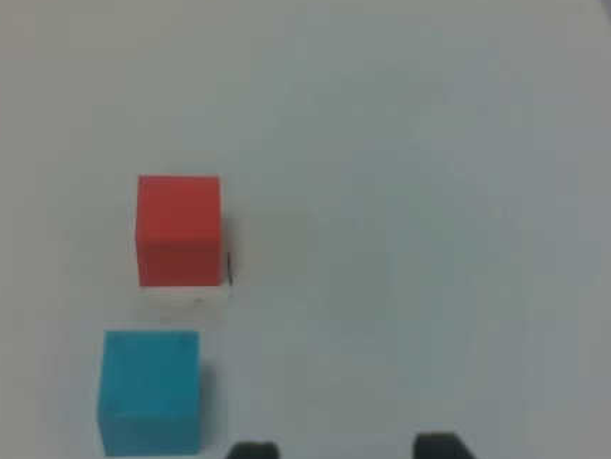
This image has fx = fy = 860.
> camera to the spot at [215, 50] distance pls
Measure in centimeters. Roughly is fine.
56 cm
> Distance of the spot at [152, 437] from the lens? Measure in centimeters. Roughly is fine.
36 cm
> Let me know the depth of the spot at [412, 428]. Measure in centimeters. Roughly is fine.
40 cm
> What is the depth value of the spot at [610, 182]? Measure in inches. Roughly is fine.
20 in
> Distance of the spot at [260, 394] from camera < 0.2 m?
No
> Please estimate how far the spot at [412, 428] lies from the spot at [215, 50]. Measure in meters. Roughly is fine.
0.29 m
